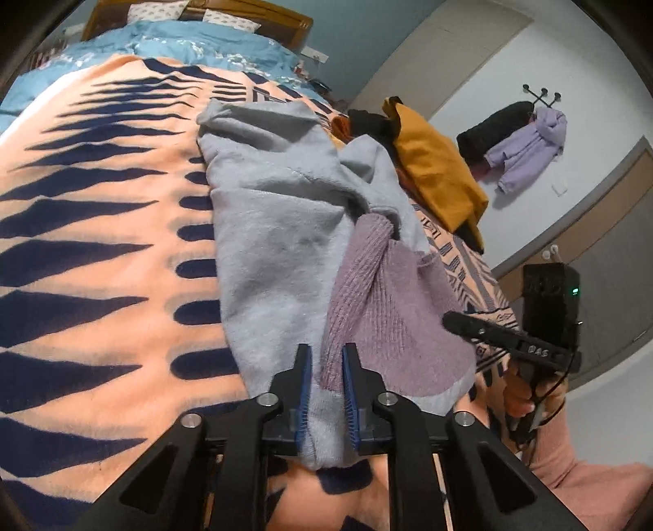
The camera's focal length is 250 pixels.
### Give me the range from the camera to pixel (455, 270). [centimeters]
36.5 cm

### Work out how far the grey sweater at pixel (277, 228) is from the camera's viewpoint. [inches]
5.4 in

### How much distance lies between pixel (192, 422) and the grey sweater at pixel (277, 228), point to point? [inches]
4.2 in

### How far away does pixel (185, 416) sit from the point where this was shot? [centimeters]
6.4 cm

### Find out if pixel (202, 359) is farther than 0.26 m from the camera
no

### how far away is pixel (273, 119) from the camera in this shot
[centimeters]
18.3 cm

